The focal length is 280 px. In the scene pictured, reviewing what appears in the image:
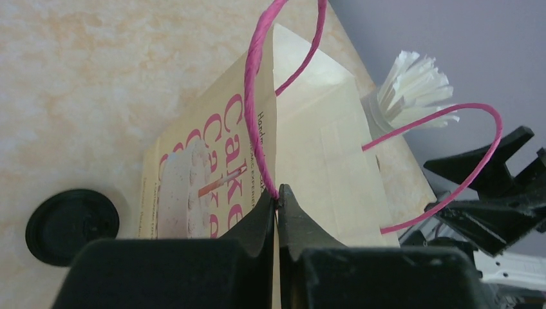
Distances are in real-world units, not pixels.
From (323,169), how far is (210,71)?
0.375m

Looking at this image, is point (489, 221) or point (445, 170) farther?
point (445, 170)

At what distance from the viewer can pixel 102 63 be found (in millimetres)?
445

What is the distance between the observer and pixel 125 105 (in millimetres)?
442

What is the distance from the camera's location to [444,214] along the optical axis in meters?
0.310

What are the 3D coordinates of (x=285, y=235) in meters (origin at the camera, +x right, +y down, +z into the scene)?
(0.002, 0.024, 0.082)

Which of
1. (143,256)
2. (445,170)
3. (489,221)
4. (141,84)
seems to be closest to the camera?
(143,256)

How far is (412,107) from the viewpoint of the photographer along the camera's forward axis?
49.2 cm

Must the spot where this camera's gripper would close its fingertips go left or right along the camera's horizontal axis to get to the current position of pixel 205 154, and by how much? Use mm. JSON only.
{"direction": "left", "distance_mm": 58}

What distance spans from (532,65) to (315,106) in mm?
609

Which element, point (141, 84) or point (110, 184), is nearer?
point (110, 184)

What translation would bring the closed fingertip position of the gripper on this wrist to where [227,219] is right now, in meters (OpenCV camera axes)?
(-0.033, 0.023, 0.033)

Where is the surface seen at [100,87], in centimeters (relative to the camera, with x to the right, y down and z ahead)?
(-27.7, -10.6, 43.2)

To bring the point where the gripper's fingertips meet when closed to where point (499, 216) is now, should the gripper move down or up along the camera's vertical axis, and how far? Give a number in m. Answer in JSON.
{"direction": "down", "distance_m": 0.045}

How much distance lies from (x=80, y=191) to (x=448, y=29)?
0.828 metres

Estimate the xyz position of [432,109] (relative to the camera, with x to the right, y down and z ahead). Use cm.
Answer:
(28.2, -8.3, 50.4)

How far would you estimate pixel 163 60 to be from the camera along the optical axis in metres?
0.501

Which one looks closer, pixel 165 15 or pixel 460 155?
pixel 460 155

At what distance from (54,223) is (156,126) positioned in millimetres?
192

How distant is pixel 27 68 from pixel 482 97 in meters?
0.901

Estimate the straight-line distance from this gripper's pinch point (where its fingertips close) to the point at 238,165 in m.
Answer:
0.045

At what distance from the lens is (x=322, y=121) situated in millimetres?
275

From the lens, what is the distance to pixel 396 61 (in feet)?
1.594

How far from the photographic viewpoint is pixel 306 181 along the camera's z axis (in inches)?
10.35

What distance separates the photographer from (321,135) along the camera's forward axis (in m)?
0.272

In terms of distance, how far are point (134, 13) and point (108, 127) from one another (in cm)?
23.1

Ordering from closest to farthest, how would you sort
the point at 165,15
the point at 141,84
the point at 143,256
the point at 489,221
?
the point at 143,256
the point at 489,221
the point at 141,84
the point at 165,15
